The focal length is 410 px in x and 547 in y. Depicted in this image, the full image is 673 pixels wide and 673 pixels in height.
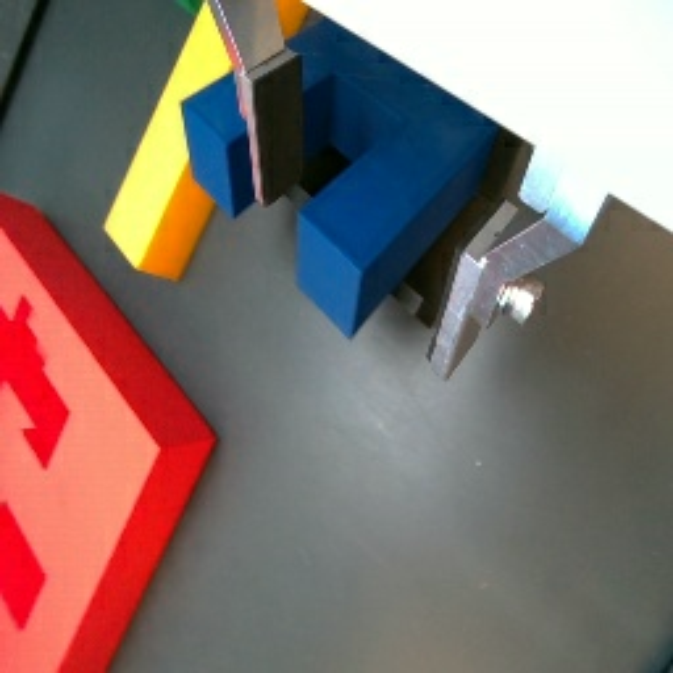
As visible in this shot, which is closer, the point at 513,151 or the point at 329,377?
the point at 513,151

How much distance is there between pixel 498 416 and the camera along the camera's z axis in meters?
0.207

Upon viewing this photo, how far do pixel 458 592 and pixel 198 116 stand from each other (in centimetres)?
20.9

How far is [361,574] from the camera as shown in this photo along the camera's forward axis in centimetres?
22.8

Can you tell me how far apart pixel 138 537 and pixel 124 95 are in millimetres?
245

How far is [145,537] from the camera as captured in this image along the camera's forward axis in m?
0.247

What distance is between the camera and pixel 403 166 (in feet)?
0.543

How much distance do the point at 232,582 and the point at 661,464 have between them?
0.763 feet

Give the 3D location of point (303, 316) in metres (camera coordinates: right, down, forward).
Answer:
(-0.015, -0.010, 0.250)

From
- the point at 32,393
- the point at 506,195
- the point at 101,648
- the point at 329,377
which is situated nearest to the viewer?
the point at 506,195

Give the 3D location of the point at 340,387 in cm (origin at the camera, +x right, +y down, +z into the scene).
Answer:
(0.7, 2.1, 23.8)

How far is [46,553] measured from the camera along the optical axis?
0.794 ft

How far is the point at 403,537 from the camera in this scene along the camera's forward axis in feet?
0.724

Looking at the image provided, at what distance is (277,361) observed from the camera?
0.254 meters

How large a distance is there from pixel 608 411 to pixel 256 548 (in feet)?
0.651

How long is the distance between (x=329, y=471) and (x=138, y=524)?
111mm

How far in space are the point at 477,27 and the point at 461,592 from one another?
200 mm

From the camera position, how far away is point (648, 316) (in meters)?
0.187

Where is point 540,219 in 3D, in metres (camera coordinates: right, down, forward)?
(0.048, -0.020, 0.093)

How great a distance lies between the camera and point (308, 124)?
196mm

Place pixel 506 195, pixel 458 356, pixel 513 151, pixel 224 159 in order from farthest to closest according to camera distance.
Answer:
pixel 506 195, pixel 513 151, pixel 224 159, pixel 458 356

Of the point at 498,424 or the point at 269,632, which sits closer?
the point at 498,424

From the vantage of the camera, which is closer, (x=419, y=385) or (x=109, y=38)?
(x=419, y=385)
